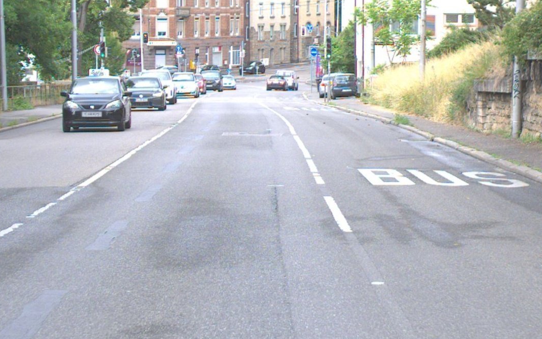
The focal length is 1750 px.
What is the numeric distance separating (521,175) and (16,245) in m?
12.6

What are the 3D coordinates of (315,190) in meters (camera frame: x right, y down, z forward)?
(0.57, 0.27, 22.81)

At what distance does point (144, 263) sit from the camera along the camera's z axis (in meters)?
13.9

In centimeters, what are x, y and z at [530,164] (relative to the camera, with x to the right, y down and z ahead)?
(416, -8, 2810)

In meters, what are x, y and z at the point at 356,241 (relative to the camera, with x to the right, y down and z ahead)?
(0.78, 0.65, 15.98)

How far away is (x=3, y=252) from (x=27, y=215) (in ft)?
12.2

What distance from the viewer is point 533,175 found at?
2599 centimetres

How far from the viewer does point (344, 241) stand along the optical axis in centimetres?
1598

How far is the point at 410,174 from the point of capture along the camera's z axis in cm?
2619

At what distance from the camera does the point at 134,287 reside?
40.6 feet

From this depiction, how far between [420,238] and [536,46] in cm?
2005

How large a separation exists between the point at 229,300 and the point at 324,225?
588cm

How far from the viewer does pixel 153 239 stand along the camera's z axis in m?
15.8

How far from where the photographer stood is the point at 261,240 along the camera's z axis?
15.9 metres

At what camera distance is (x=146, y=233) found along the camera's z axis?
642 inches

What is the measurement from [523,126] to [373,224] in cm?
2180

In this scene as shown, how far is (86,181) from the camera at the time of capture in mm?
23906

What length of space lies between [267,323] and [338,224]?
23.2ft
